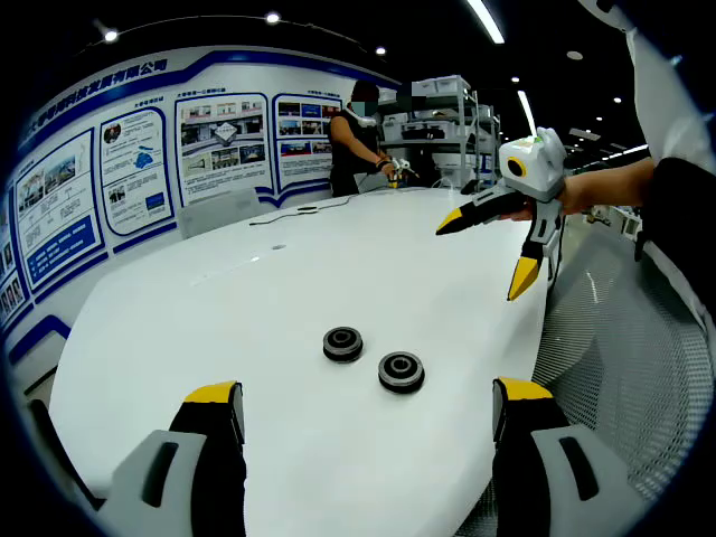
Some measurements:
[request] Depth reading at the point at x=531, y=367?
[reply] around 0.199m
[request] Which object lies further away from the lens, the point at x=288, y=458 or the point at x=191, y=162?
[reply] the point at x=191, y=162
[request] Is the point at x=307, y=130 or is the point at x=317, y=386 the farther one from the camera?
[reply] the point at x=307, y=130
[request] So how far away from us is the point at x=467, y=173 in this picture?
[reply] around 2.193m
[request] What's the camera depth reading for the point at x=474, y=316?
[reply] around 0.295m
